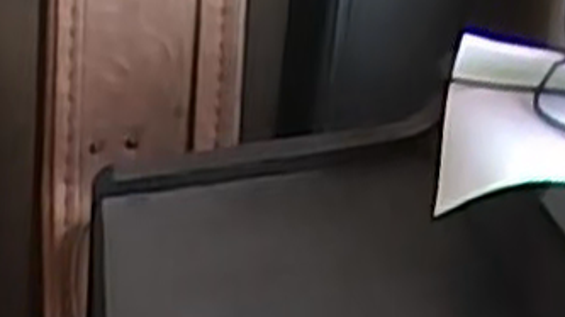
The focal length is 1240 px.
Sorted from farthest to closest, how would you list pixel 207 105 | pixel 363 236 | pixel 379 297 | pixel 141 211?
pixel 207 105 → pixel 141 211 → pixel 363 236 → pixel 379 297

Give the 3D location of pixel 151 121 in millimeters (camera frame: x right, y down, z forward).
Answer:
(-108, -31, 1037)

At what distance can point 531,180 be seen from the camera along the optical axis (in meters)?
0.603

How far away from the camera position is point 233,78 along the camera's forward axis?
1077 mm

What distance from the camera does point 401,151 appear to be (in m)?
0.728

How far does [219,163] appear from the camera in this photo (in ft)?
2.447

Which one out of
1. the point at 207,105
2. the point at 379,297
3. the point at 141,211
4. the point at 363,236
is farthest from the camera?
the point at 207,105

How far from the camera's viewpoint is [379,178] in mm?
703

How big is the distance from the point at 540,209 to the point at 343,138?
20.0 centimetres

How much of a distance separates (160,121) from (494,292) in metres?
0.544

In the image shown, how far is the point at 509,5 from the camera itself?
48.11 inches

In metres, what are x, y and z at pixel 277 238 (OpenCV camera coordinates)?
(-0.003, 0.041, 0.640)

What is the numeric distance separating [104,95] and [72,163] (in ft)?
0.220

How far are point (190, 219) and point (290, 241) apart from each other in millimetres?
67

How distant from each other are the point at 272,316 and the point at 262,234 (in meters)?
0.056

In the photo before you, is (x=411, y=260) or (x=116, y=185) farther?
(x=116, y=185)

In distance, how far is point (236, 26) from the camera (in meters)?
1.098

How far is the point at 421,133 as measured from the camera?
73.7 cm

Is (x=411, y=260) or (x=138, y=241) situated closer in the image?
(x=411, y=260)

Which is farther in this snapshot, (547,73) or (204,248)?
(547,73)

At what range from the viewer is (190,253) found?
0.640 m

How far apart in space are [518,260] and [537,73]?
0.670 feet

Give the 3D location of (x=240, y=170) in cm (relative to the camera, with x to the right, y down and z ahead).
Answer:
(-2.5, 0.7, 73.1)
